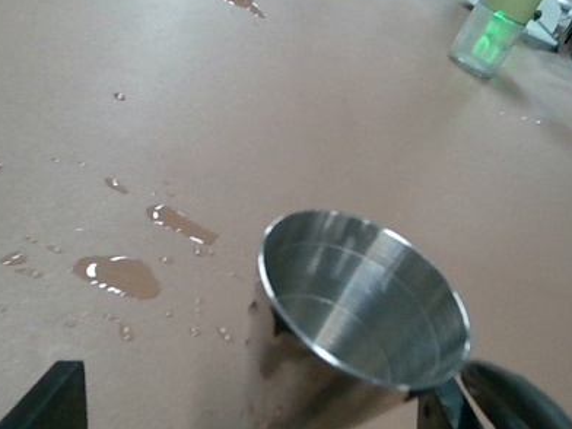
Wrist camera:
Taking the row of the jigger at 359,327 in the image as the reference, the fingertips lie below it.
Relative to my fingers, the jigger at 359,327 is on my right.
